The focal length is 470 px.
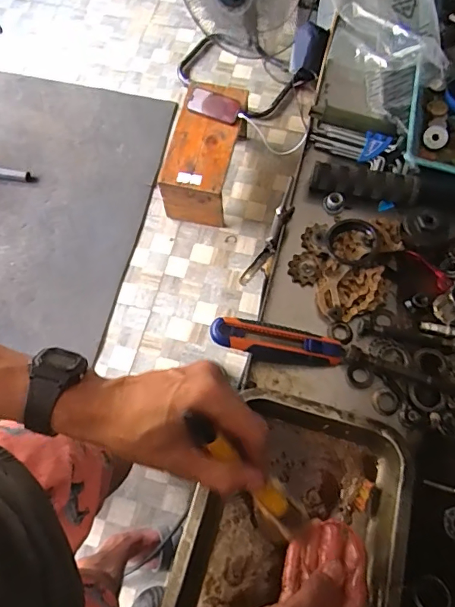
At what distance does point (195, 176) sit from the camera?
4.658ft

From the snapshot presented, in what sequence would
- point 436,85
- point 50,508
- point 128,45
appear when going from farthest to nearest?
point 128,45
point 436,85
point 50,508

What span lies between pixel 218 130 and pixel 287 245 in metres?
1.023

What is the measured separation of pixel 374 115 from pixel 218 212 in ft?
3.138

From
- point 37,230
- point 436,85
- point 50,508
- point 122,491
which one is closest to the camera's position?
point 50,508

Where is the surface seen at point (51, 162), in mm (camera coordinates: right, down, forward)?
(-650, -520, 1740)

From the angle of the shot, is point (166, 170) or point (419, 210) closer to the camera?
point (419, 210)

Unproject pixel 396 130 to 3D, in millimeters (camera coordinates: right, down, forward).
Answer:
(219, -223, 611)

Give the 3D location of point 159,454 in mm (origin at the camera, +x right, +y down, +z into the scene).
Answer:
(-48, 106, 331)

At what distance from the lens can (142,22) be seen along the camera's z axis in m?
2.015

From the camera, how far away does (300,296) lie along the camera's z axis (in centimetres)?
55.9

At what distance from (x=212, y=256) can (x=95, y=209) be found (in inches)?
18.57

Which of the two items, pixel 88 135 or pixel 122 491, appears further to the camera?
pixel 88 135

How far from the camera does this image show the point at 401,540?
0.412 meters

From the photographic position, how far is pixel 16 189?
169.6 centimetres

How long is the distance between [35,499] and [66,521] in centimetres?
6.4

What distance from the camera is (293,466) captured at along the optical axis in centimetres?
48.1

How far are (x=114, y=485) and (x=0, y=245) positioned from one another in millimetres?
1107

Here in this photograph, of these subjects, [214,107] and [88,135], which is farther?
[88,135]

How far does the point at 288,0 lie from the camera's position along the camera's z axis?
1.873m

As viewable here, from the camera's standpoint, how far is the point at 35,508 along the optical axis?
49.2 cm

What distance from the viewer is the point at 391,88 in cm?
64.0

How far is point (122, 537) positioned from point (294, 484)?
2.838 feet
